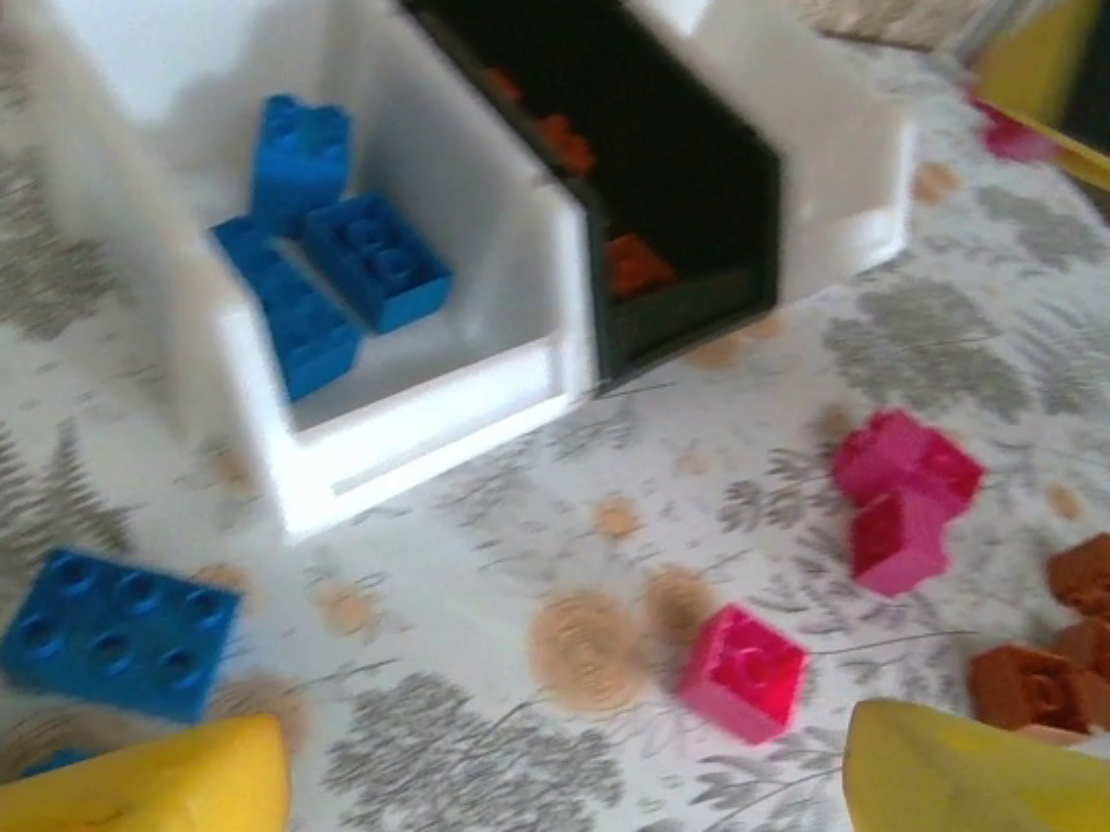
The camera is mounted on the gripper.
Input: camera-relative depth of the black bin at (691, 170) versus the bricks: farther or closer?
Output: farther
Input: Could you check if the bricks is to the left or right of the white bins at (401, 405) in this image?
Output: left
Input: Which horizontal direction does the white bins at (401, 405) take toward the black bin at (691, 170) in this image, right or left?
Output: right
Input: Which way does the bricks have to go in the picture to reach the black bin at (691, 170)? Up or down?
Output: up
